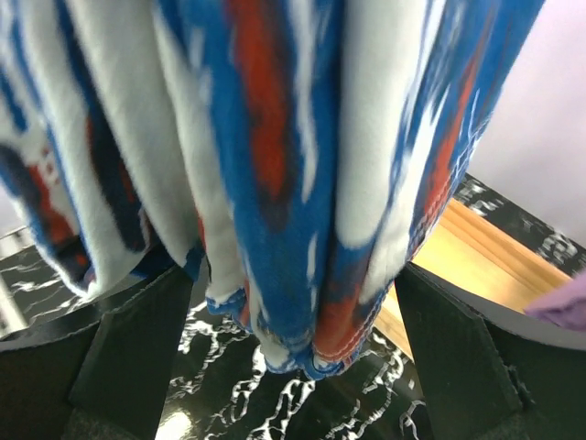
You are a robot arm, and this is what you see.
**Question:** Distance, the surface at 16,314 to the surface at 522,307? Use centimetres. Roughly is fine. Say it as you would aloud.
**Answer:** Sixty-five centimetres

**Question:** What's the depth to the surface at 454,328? Use centimetres. Roughly is fine. Say it as you would aloud.
**Answer:** Nine centimetres

**Question:** camera to the surface at 172,280 distance pls
Use centimetres. Roughly is fine. Say it as you would aloud.
**Answer:** Thirteen centimetres

